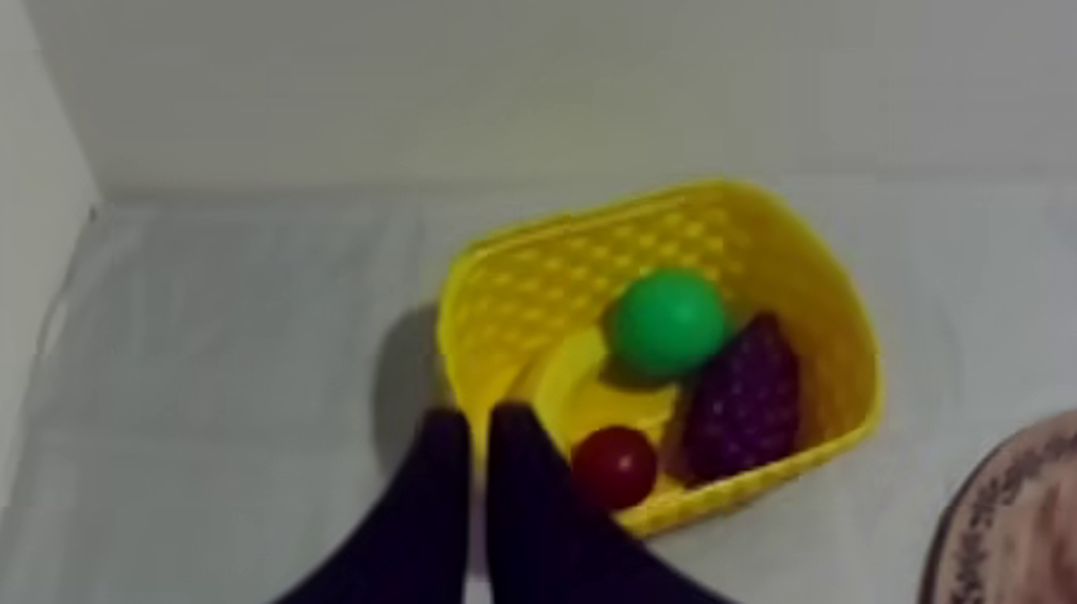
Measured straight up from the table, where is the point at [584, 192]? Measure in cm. 0
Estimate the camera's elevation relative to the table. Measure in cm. 50
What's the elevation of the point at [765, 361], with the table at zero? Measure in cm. 4
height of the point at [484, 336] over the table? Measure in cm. 5
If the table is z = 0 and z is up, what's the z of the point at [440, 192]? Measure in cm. 0
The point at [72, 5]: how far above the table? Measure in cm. 17
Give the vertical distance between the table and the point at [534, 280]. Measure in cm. 7
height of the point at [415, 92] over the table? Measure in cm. 9
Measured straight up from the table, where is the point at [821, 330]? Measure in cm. 7
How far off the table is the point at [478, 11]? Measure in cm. 15
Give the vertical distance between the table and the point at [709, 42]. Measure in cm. 12
